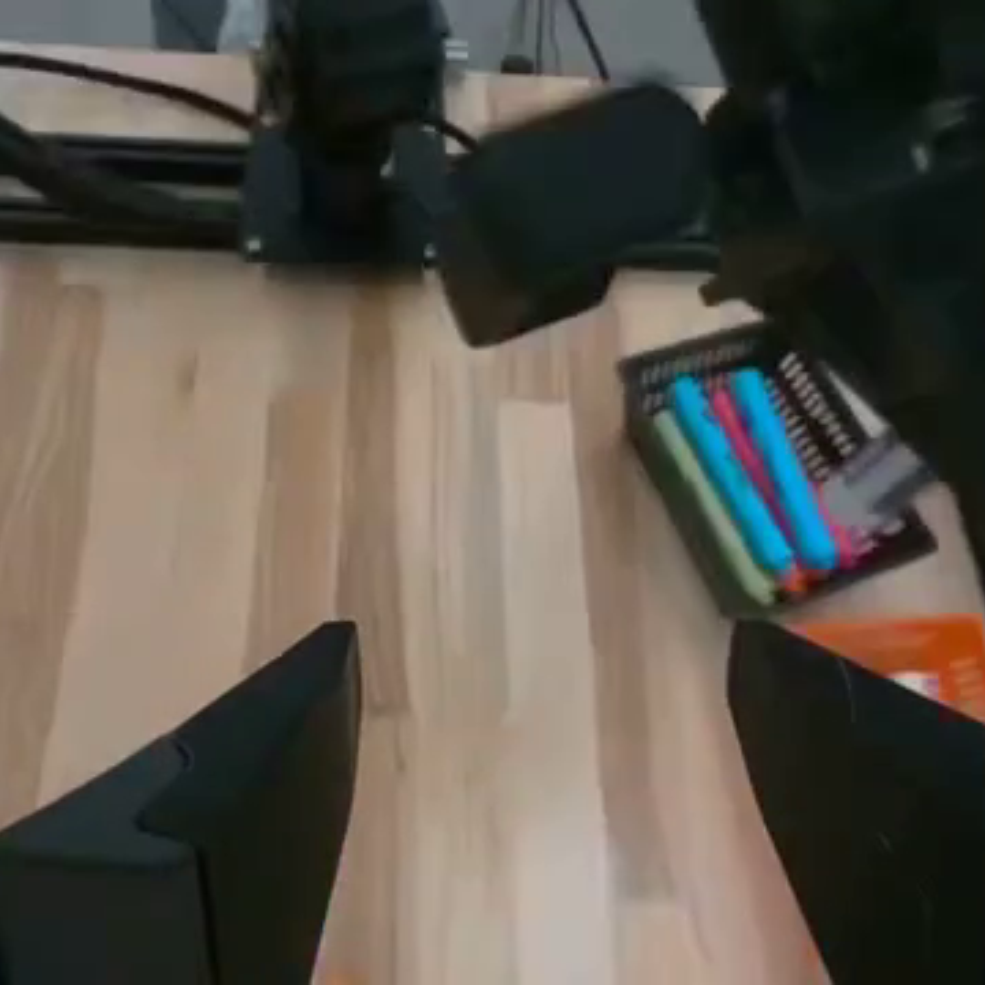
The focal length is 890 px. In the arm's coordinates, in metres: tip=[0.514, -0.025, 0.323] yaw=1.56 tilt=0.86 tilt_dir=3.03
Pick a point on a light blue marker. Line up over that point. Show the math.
Light blue marker: at (770, 548)
Where the gripper would land: (402, 885)
Offset right in the picture: about 0.184 m
Offset up in the picture: about 0.159 m
Picture right, in the arm's axes = (cos(yaw), sin(yaw)) = (cos(1.56), sin(1.56)) = (0.011, 1.000)
Picture up, in the arm's axes = (-sin(yaw), cos(yaw)) = (-1.000, 0.011)
Move = offset right * picture right + offset up * picture up = 0.184 * (0.011, 1.000) + 0.159 * (-1.000, 0.011) = (-0.157, 0.186) m
Goal = tip + move = (0.514, -0.025) + (-0.157, 0.186) = (0.357, 0.161) m
Distance to move = sqrt((-0.157)^2 + 0.186^2) = 0.243 m
Already lined up (within 0.02 m)? 0.243 >= 0.02, so no
